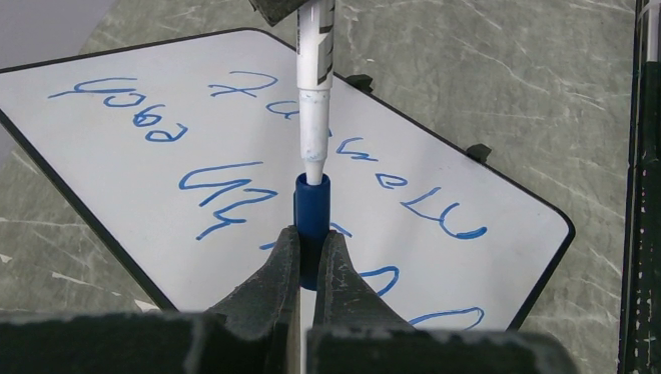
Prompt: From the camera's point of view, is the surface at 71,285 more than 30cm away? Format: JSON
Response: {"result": true}

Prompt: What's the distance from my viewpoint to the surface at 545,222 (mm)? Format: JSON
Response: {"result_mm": 352}

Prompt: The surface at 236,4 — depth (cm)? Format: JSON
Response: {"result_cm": 60.7}

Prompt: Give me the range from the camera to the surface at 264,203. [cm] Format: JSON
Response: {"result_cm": 30.0}

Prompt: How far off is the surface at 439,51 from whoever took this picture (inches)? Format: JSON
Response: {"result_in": 19.8}

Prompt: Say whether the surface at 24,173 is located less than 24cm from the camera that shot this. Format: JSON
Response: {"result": false}

